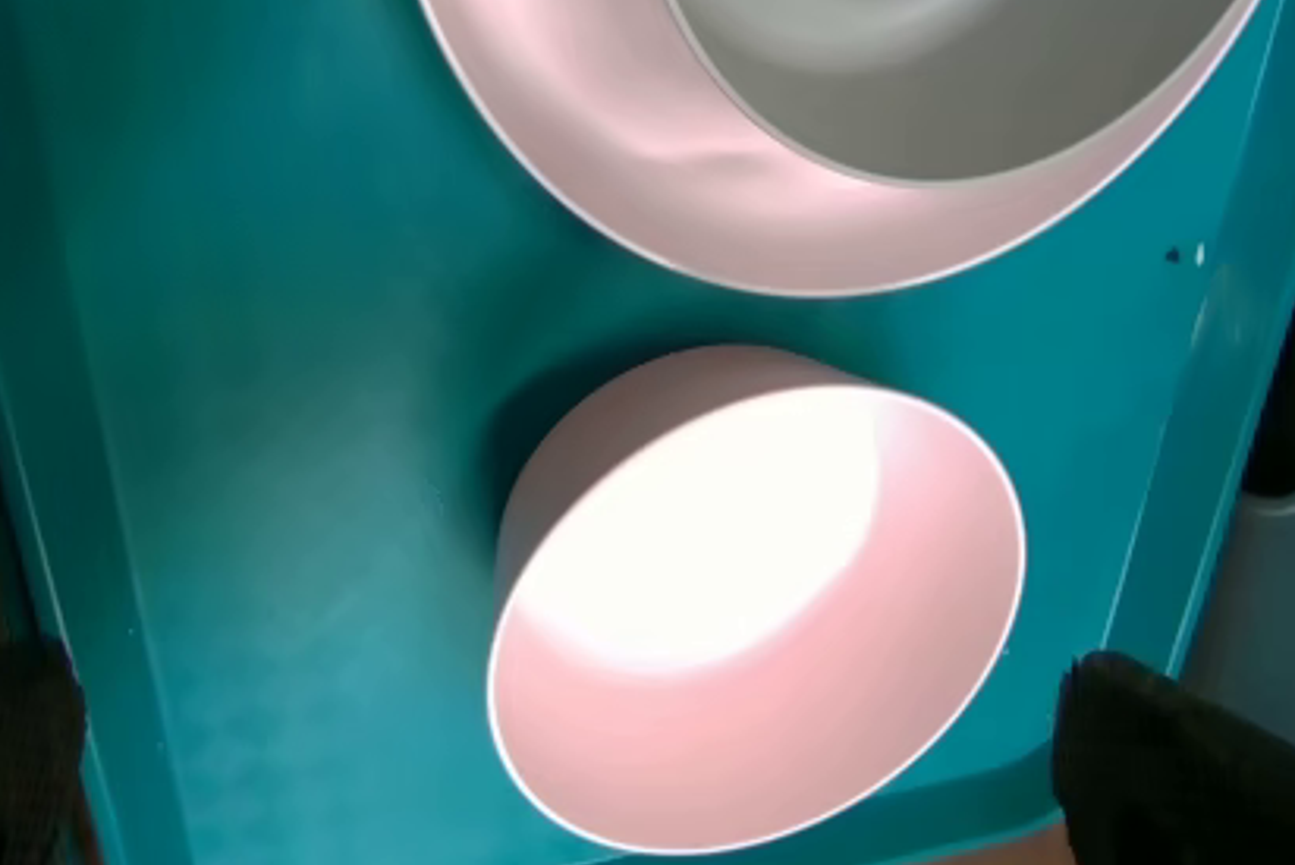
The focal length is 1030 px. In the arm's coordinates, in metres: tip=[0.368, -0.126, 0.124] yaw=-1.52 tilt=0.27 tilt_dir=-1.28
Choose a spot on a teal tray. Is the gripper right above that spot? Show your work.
Teal tray: pixel (300, 312)
Going straight down, the gripper lands at: (409, 262)
Gap right in the image ≈ -0.023 m
Gap up in the image ≈ -0.010 m
Image right, in the arm's axes = (cos(yaw), sin(yaw)) = (cos(-1.52), sin(-1.52)) = (0.051, -0.999)
Image up, in the arm's axes = (-sin(yaw), cos(yaw)) = (0.999, 0.051)
Move = gap right × image right + gap up × image up = -0.023 × (0.051, -0.999) + (-0.010) × (0.999, 0.051) = (-0.011, 0.022) m
New position = tip + move = (0.368, -0.126) + (-0.011, 0.022) = (0.357, -0.104) m
Distance to move = √((-0.011)² + 0.022²) = 0.025 m
Lined up (within 0.02 m)? 0.025 ≥ 0.02, so no
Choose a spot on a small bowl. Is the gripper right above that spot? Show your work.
Small bowl: pixel (762, 536)
Going straight down, the gripper lands at: (409, 262)
Gap right in the image ≈ 0.084 m
Gap up in the image ≈ -0.079 m
Image right, in the arm's axes = (cos(yaw), sin(yaw)) = (cos(-1.52), sin(-1.52)) = (0.051, -0.999)
Image up, in the arm's axes = (-sin(yaw), cos(yaw)) = (0.999, 0.051)
Move = gap right × image right + gap up × image up = 0.084 × (0.051, -0.999) + (-0.079) × (0.999, 0.051) = (-0.075, -0.088) m
New position = tip + move = (0.368, -0.126) + (-0.075, -0.088) = (0.293, -0.214) m
Distance to move = √((-0.075)² + (-0.088)²) = 0.116 m
Lined up (within 0.02 m)? 0.116 ≥ 0.02, so no
